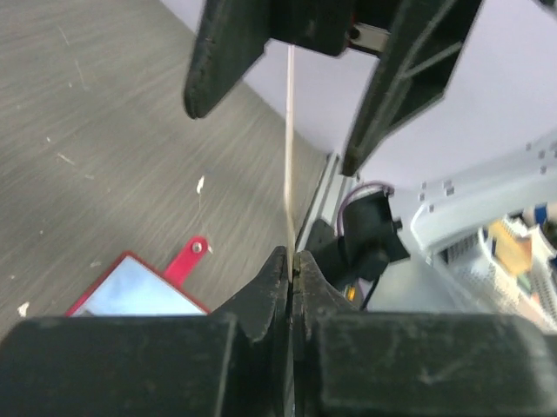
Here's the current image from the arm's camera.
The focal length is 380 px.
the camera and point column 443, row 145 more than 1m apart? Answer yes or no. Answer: no
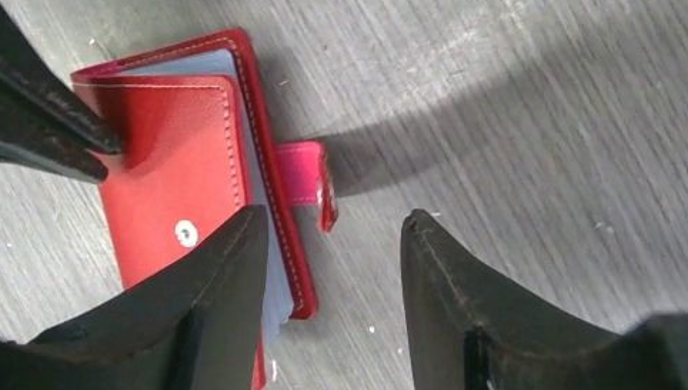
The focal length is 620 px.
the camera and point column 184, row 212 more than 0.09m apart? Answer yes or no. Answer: yes
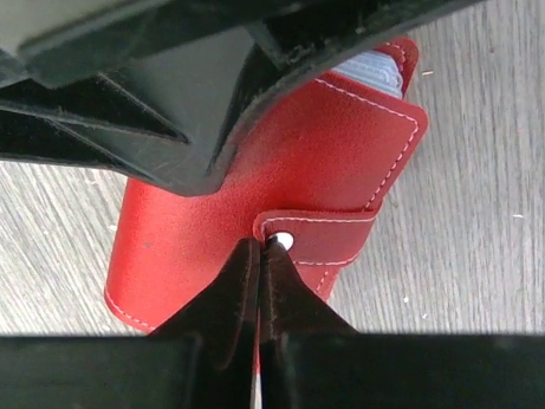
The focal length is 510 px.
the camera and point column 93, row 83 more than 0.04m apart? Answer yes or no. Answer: yes
